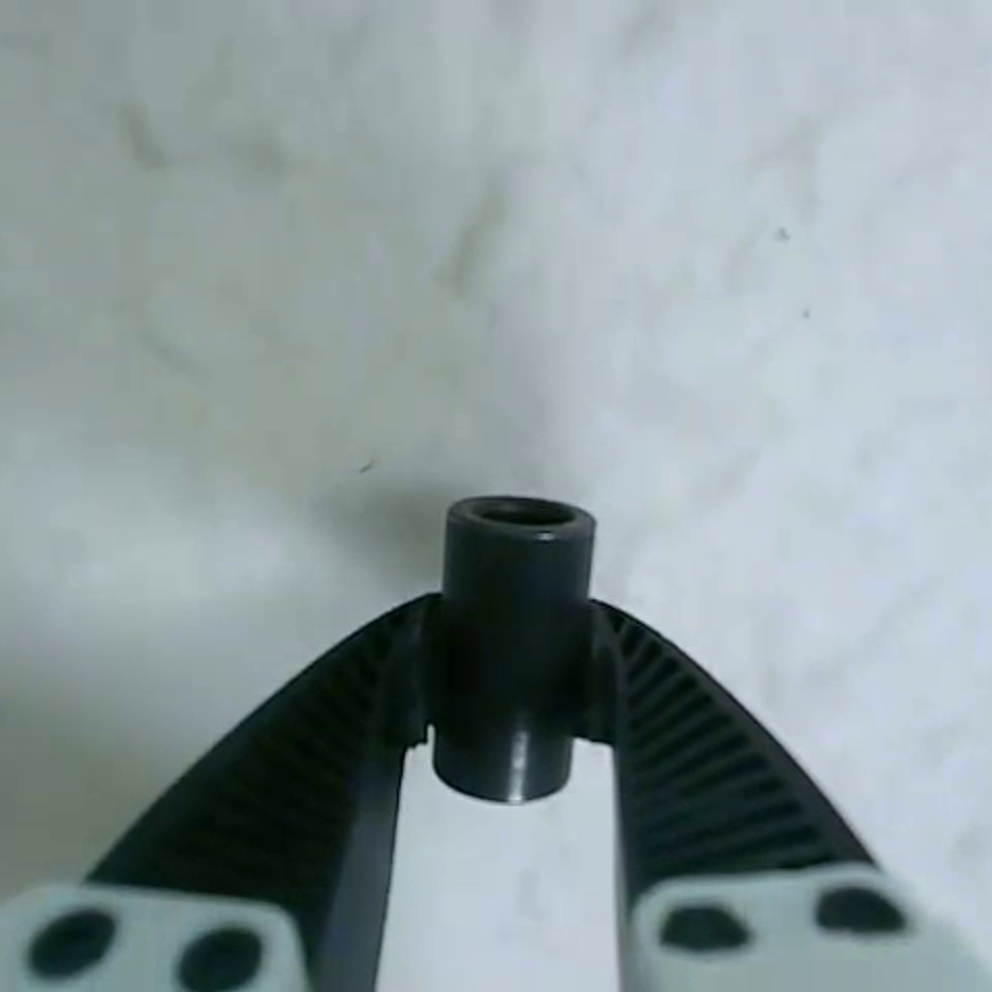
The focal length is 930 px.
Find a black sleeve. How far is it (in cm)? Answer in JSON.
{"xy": [513, 546], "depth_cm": 11.5}
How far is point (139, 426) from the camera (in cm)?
13.5
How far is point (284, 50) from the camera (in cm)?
11.9
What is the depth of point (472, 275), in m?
0.13
